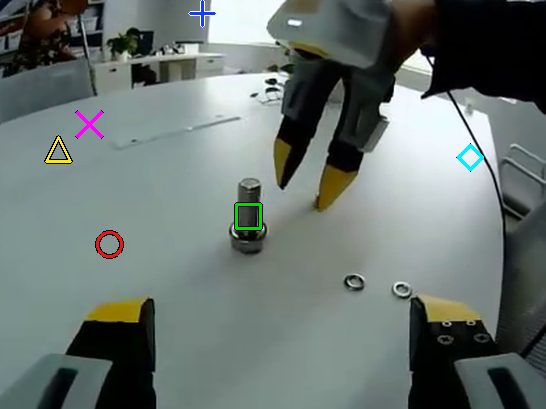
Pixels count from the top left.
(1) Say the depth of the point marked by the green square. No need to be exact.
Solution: 24 centimeters
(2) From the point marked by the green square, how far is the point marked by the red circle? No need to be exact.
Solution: 14 centimeters
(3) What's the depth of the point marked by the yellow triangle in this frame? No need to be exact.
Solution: 41 centimeters
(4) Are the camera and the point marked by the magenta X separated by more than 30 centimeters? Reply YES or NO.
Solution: YES
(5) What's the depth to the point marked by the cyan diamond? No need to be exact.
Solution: 56 centimeters
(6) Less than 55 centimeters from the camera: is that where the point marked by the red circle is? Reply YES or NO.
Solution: YES
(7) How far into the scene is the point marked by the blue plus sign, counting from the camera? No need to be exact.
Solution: 363 centimeters
